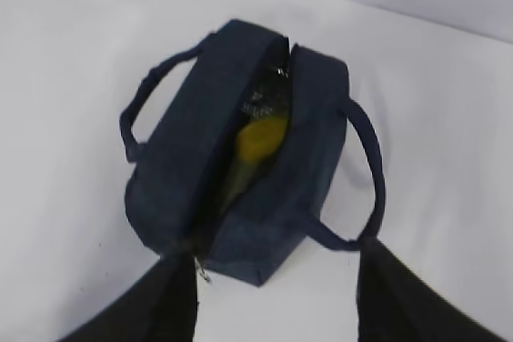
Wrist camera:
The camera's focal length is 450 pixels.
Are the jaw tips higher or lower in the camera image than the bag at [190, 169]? lower
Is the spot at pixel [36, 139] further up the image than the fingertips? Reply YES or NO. YES
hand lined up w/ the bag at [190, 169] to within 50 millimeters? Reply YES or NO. NO
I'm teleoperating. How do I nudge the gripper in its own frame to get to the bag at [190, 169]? left 62 millimeters, then down 68 millimeters, then forward 225 millimeters
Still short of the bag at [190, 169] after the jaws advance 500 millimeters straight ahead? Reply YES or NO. NO
